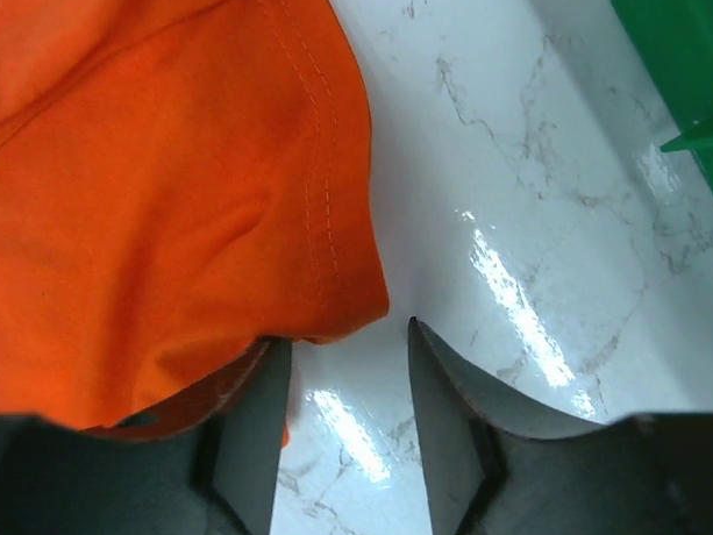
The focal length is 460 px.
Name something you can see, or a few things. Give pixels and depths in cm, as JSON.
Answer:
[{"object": "hem", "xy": [347, 186], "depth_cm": 13.8}]

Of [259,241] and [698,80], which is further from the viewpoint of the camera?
[259,241]

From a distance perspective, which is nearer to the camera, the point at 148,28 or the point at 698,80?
the point at 698,80

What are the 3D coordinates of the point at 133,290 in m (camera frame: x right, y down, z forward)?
(-0.077, 0.008, 0.155)

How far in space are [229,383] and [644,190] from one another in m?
0.131

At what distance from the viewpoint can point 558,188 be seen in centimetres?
14.0

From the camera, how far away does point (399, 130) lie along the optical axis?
0.467 feet

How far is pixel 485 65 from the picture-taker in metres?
0.137

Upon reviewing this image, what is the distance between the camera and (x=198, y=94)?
140mm

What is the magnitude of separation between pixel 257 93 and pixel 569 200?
0.102m

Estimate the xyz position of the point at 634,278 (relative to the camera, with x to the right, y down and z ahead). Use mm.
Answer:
(88, 3, 142)

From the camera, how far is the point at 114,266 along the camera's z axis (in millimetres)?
155

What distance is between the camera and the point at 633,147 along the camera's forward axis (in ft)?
0.447

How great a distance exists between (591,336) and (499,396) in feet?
0.256

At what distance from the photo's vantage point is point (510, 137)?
13.9 centimetres

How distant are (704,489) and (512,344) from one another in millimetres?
123

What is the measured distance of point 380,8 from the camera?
13.7cm
